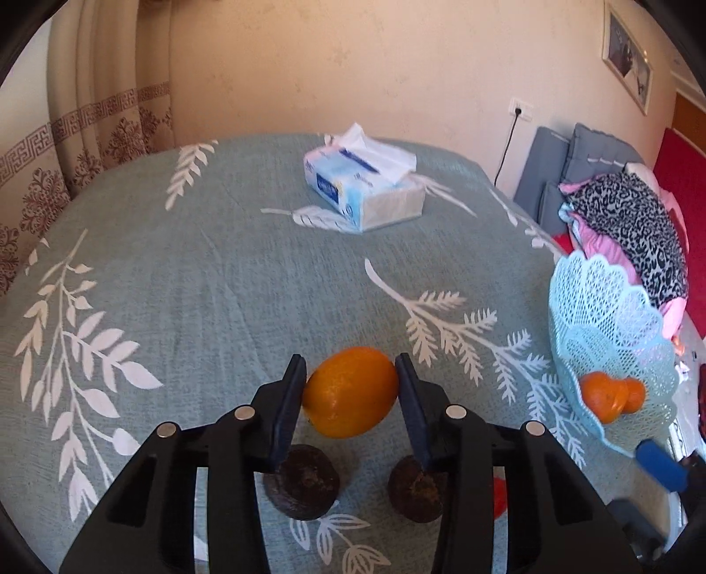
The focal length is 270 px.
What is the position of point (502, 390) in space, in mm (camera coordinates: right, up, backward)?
(115, -74, -172)

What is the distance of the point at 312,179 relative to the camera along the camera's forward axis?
307 millimetres

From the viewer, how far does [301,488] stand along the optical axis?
102mm

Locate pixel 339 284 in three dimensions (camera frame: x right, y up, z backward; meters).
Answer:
(-0.009, 0.006, -0.222)

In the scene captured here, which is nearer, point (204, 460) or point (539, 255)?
point (204, 460)

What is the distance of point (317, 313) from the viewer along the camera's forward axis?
0.661ft

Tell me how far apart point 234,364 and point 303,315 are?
6.2 cm

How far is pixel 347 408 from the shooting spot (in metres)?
0.101

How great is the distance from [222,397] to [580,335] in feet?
1.070

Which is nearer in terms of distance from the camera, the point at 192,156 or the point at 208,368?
the point at 208,368

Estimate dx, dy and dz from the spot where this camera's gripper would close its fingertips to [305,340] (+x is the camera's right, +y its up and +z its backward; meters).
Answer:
(-0.031, 0.001, -0.055)

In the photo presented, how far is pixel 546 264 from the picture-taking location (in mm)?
283

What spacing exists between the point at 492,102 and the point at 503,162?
13.81 inches

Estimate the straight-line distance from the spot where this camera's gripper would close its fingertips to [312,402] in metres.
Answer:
0.031

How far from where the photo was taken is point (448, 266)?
0.256 metres

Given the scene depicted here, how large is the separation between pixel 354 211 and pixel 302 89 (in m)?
0.847

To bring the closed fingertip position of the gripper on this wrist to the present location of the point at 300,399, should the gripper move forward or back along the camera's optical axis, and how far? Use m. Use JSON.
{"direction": "back", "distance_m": 0.025}

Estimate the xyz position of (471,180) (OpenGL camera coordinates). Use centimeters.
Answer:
(21.1, 19.3, -40.9)

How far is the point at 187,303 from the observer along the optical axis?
18.9 cm

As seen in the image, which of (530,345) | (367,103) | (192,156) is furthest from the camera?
(367,103)

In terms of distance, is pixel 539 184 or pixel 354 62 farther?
pixel 539 184

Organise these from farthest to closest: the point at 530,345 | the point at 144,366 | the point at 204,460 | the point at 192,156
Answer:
the point at 192,156
the point at 530,345
the point at 144,366
the point at 204,460

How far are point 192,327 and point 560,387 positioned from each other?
30.7 centimetres

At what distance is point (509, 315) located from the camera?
0.224 meters

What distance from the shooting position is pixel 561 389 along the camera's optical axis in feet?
0.569

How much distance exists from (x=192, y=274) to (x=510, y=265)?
32.8 centimetres

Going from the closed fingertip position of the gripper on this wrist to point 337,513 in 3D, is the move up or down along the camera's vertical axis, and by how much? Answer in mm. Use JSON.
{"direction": "down", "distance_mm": 87}
